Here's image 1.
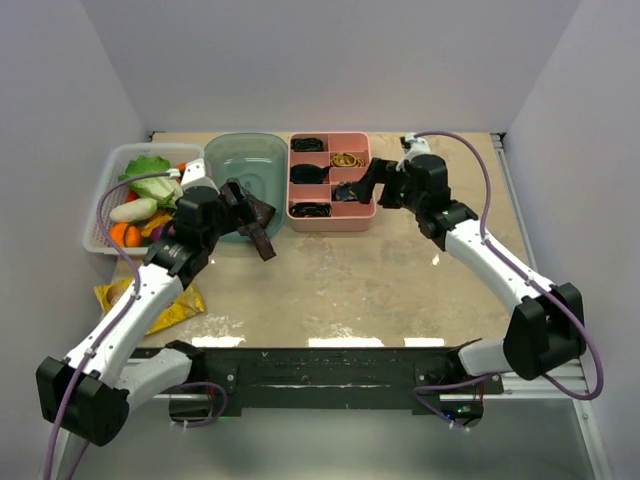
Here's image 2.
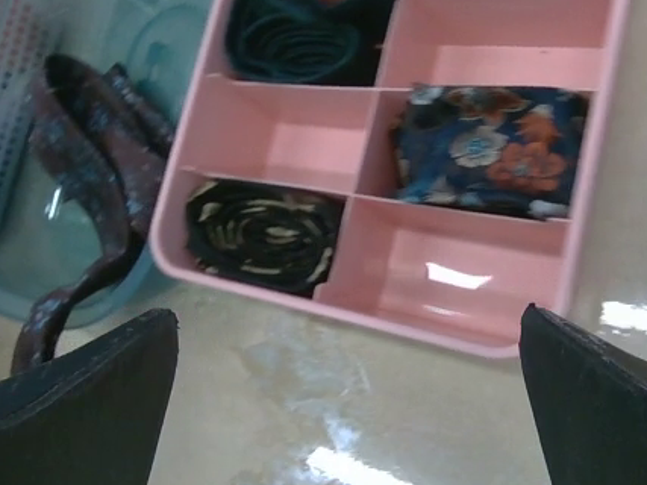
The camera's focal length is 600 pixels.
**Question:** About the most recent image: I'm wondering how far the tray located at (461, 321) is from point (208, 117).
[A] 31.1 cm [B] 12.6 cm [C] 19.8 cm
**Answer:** C

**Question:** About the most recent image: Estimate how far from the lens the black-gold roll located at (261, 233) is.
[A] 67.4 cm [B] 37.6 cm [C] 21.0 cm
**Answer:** B

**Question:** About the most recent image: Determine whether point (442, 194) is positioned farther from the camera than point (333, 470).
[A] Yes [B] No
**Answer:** B

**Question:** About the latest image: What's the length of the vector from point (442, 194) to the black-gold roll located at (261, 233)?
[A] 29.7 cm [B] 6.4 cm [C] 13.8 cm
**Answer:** C

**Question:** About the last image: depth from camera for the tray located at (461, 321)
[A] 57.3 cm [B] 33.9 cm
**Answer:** B

